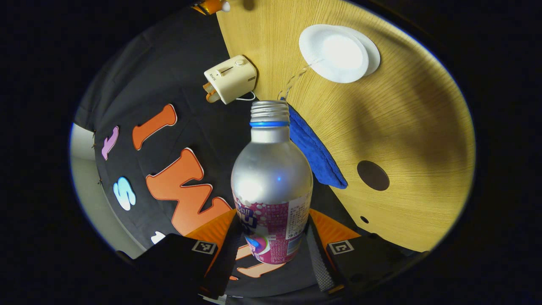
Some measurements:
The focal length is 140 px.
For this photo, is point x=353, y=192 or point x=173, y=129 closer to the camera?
point x=353, y=192
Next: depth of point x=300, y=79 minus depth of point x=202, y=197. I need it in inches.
-8.0 in
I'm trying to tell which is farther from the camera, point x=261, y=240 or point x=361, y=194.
point x=361, y=194
